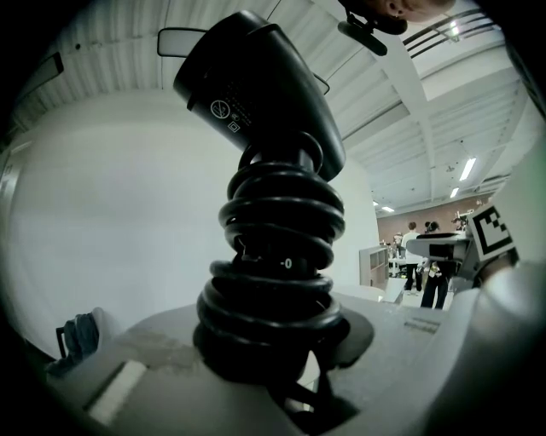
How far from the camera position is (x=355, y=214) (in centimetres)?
165.1

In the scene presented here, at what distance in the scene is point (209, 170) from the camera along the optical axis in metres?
0.81

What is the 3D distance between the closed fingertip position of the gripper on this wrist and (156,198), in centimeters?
90.6

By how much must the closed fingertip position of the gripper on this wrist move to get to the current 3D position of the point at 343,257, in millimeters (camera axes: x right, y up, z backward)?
(757, -383, -1230)

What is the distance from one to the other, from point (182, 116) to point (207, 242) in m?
1.06

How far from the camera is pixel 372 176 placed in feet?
8.19

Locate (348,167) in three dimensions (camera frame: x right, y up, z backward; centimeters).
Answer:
(118.2, 85.7, -186.3)

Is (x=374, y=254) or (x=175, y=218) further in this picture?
(x=374, y=254)

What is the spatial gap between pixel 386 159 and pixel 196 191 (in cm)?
289.8

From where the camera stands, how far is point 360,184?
1.97 m

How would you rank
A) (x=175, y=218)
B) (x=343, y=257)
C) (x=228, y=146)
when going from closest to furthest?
1. (x=175, y=218)
2. (x=228, y=146)
3. (x=343, y=257)

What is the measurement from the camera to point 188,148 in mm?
749

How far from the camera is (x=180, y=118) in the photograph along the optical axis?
736mm

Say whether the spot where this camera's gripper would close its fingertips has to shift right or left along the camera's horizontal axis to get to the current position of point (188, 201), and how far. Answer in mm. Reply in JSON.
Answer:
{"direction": "left", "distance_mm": 557}

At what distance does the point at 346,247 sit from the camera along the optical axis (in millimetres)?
1404

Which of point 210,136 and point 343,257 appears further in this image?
point 343,257

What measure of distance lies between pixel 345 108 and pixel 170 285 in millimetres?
2209

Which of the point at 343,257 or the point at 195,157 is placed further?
the point at 343,257

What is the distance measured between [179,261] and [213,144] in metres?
0.86

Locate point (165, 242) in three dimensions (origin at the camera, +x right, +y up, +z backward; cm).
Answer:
(-64.0, -13.2, -60.1)

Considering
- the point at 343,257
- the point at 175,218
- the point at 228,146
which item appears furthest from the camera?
the point at 343,257

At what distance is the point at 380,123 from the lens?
3.527 feet

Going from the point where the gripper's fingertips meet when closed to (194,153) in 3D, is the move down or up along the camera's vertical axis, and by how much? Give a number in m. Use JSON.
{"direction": "up", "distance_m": 0.524}

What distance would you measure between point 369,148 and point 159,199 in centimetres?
264.5

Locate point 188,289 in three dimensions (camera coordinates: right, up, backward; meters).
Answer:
(-0.510, -0.409, -0.614)

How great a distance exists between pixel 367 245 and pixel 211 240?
80.55 inches

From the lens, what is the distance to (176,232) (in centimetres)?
64.4
